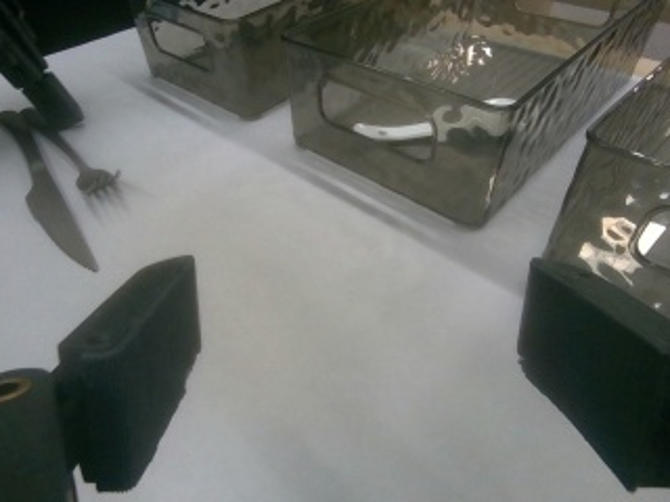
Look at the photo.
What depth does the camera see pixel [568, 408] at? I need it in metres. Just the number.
0.087

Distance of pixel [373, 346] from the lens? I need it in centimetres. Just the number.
21.0

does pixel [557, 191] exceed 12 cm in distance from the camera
yes

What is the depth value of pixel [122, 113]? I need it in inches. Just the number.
14.6

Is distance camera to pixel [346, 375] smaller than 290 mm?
yes

